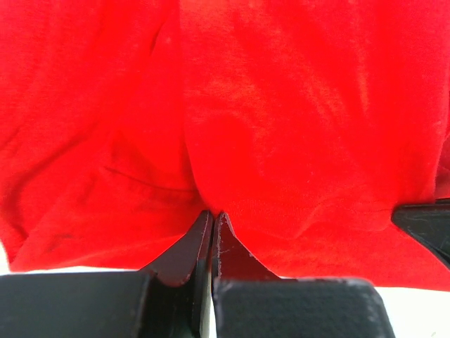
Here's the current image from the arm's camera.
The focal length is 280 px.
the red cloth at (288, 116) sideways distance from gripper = right by 0.038m
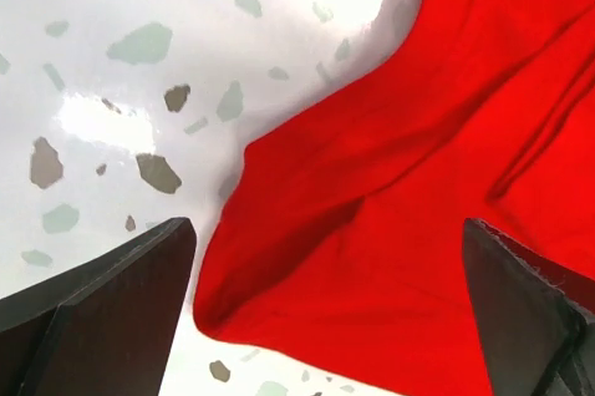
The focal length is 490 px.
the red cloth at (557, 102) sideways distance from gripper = right by 0.105m
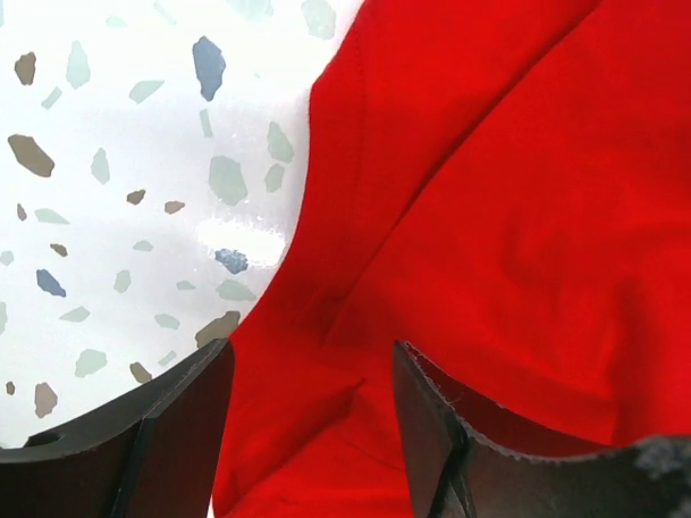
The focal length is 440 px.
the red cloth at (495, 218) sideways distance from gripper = right by 0.068m
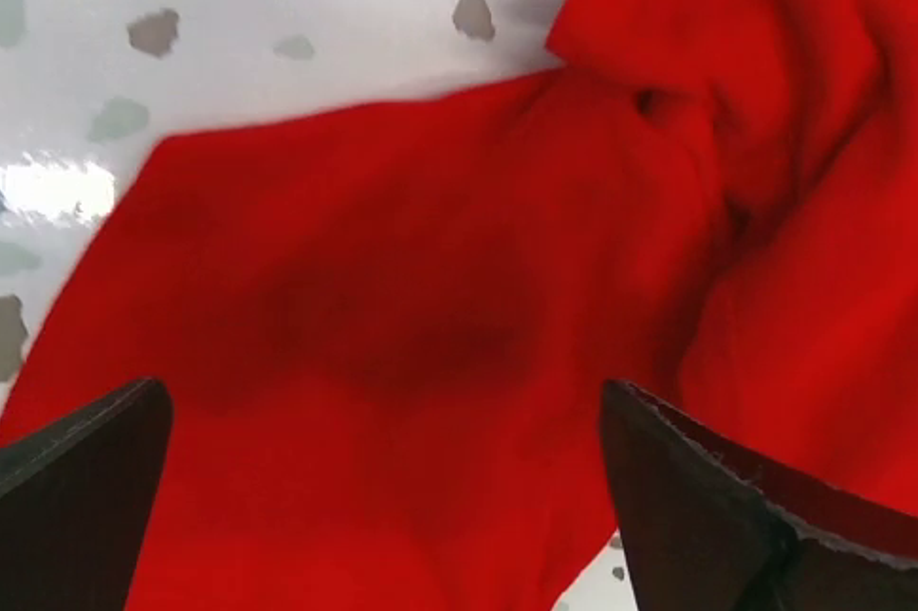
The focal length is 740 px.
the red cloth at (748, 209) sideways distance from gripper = right by 0.092m
